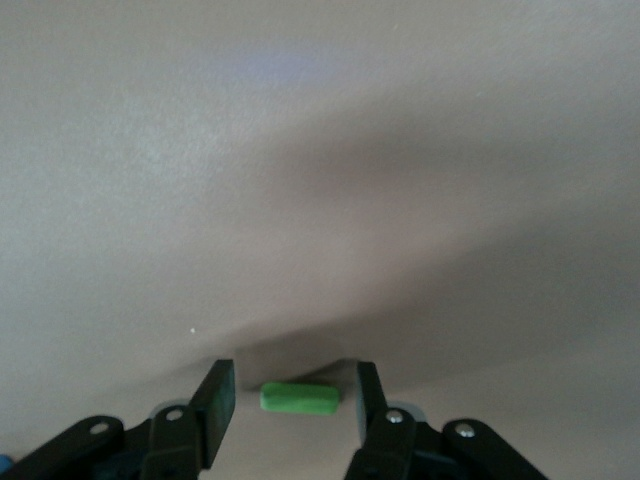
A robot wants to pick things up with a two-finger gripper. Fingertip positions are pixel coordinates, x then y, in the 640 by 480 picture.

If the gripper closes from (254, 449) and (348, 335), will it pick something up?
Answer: No

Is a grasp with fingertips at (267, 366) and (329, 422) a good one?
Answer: No

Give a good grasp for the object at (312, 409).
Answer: [[297, 426], [302, 362]]

